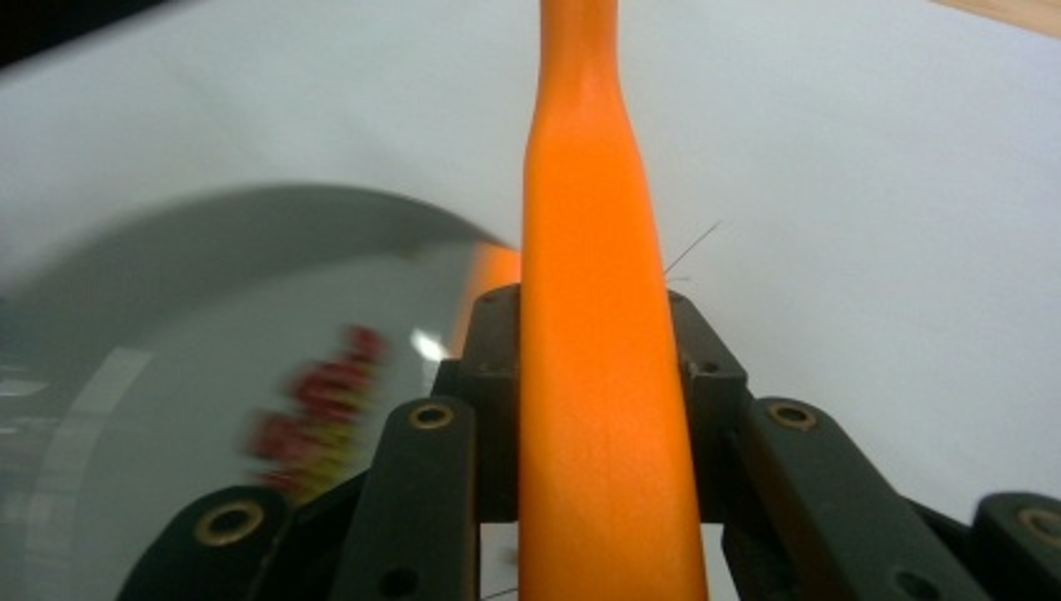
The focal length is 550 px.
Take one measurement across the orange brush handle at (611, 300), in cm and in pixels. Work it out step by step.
Actual span ≈ 2.2 cm
Opposite edges: (521, 300), (666, 300)
Span in the image = 666 - 521 = 145 px
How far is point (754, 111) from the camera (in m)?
0.236
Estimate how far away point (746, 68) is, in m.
0.252
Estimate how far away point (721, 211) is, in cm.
20.7
